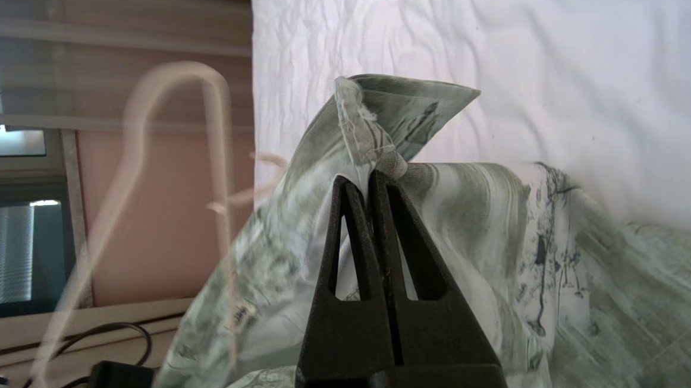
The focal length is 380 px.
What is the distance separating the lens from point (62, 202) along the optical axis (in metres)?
1.43

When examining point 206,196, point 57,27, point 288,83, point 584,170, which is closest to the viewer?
point 584,170

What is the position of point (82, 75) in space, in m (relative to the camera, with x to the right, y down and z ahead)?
(-0.939, -0.424, 1.347)

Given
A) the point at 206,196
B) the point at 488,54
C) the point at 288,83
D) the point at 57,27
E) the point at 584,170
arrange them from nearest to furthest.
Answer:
the point at 584,170
the point at 488,54
the point at 288,83
the point at 57,27
the point at 206,196

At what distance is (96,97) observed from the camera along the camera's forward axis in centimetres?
138.1

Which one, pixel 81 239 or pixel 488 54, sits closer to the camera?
pixel 488 54

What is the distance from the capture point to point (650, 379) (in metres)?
0.18

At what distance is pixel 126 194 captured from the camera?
59.11 inches

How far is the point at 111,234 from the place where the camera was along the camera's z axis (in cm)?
150.8

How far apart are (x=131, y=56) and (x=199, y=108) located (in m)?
0.29

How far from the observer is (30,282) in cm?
142.8

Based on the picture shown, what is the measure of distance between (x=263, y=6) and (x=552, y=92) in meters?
0.70

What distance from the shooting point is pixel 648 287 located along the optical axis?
18.3cm

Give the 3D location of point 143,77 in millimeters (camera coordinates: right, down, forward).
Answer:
(-759, -437, 1427)

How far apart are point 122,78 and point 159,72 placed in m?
0.13

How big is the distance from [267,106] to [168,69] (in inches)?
34.18

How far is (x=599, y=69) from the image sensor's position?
0.756 feet

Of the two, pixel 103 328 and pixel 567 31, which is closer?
pixel 567 31

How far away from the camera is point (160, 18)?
1.40m

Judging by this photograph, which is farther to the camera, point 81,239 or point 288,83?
point 81,239

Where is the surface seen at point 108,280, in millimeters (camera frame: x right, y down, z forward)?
(-962, 353, 1528)

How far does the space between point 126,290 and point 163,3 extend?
44.62 inches

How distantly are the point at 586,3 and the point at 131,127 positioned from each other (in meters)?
1.56
